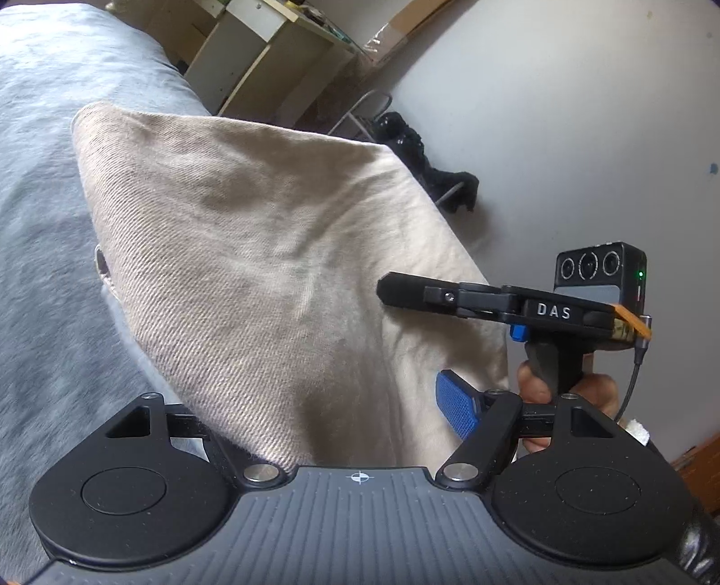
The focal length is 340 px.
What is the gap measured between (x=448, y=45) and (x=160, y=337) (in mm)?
1407

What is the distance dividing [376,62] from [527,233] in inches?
34.99

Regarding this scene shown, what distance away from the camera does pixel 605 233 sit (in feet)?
3.565

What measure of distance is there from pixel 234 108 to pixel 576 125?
1.268 meters

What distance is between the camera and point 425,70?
108.4 centimetres

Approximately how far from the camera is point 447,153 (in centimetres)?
119.4

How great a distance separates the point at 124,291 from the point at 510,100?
53.23 inches

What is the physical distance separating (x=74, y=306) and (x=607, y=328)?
1.085 feet

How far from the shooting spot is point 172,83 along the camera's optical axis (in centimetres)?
37.4

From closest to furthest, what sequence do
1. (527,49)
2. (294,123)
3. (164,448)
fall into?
1. (164,448)
2. (527,49)
3. (294,123)

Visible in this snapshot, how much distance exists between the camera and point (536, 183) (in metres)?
1.119

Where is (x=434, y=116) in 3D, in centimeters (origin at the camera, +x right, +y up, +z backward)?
(28.2, 69.3, -115.1)

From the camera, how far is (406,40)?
1.016 meters

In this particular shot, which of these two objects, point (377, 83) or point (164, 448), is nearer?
point (164, 448)

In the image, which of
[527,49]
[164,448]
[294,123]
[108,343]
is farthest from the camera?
[294,123]

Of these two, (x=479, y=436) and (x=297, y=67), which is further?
(x=297, y=67)

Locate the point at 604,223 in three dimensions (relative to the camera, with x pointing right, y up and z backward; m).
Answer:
(0.974, 0.288, -1.072)

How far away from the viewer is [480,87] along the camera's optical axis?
104.3 centimetres

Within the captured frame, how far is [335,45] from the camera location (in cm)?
101.1

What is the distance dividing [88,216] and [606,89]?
152.1cm

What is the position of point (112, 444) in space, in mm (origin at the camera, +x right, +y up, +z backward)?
(-60, -36, -58)

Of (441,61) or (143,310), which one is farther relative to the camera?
(441,61)

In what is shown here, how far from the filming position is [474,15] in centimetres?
91.8
